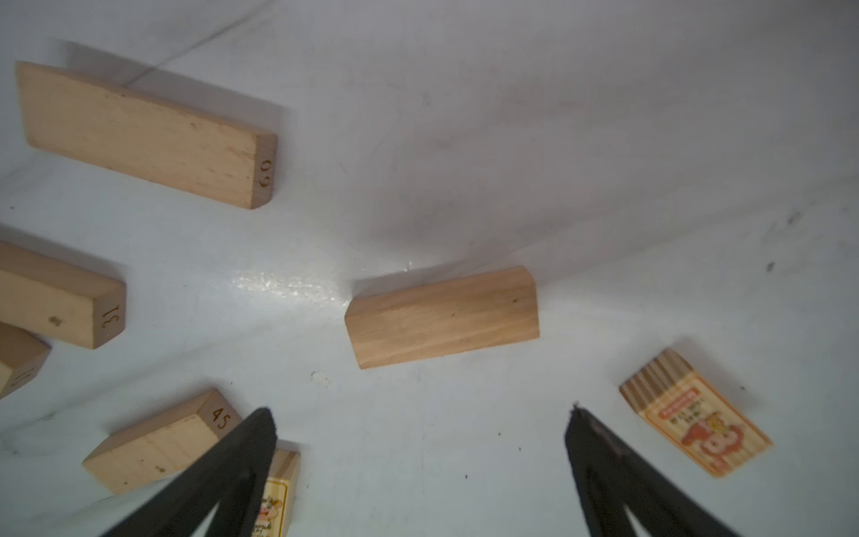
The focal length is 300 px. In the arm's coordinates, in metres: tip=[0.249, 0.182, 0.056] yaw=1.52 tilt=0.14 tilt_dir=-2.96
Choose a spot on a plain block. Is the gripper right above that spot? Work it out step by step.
Plain block: pixel (132, 133)
Spot straight below the gripper: (418, 359)
Error right in the image ≈ -0.094 m
Error up in the image ≈ 0.081 m
Image right, in the arm's axes = (cos(yaw), sin(yaw)) = (cos(1.52), sin(1.52)) = (0.051, 0.999)
Image up, in the arm's axes = (-sin(yaw), cos(yaw)) = (-0.999, 0.051)
Move = error right · image right + error up · image up = -0.094 · (0.051, 0.999) + 0.081 · (-0.999, 0.051) = (-0.086, -0.090) m
Target = tip + move = (0.249, 0.182) + (-0.086, -0.090) = (0.163, 0.092) m
Length of the move = √((-0.086)² + (-0.090)²) = 0.124 m
Lined up (within 0.02 m)? 0.124 ≥ 0.02, so no
